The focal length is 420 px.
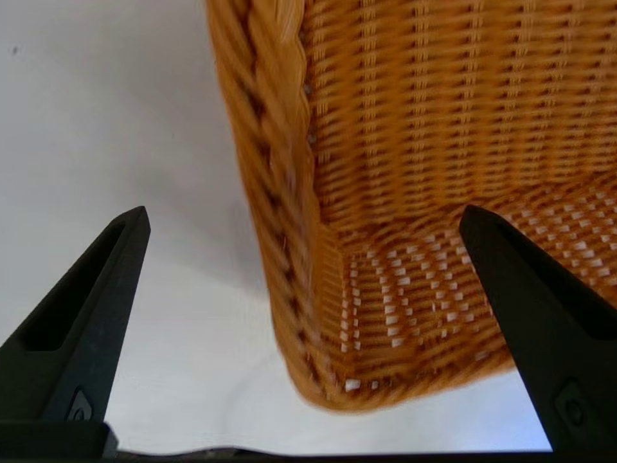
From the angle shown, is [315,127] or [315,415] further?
[315,415]

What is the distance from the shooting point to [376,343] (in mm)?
184

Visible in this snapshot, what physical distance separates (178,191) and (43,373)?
0.463 feet

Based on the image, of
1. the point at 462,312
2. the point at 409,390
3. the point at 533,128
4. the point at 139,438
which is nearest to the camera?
the point at 409,390

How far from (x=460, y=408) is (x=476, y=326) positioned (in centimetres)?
22.6

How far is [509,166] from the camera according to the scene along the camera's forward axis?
0.225m

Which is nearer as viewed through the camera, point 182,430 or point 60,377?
point 60,377

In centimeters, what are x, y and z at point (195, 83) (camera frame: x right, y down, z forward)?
(-4.9, -6.3, 17.5)

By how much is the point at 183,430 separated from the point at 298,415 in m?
0.087

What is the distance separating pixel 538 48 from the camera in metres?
0.194

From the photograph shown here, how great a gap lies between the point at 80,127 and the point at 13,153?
0.031m

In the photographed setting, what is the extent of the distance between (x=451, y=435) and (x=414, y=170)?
0.995 ft

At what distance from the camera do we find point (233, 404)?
29.1 cm

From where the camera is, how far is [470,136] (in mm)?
208

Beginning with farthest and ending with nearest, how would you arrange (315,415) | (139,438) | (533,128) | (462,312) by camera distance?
(315,415) > (139,438) > (533,128) > (462,312)

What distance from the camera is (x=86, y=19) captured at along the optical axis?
0.498 ft

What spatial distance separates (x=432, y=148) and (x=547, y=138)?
2.57 inches

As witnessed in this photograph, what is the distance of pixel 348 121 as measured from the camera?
187mm

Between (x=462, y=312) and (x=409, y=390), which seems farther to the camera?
(x=462, y=312)

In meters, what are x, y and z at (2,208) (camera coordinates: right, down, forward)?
(-0.139, -0.010, 0.178)

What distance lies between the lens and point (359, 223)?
0.215 m

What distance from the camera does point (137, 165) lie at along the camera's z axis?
0.186 m

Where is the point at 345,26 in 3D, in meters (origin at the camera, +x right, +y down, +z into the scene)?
(0.014, -0.082, 0.167)
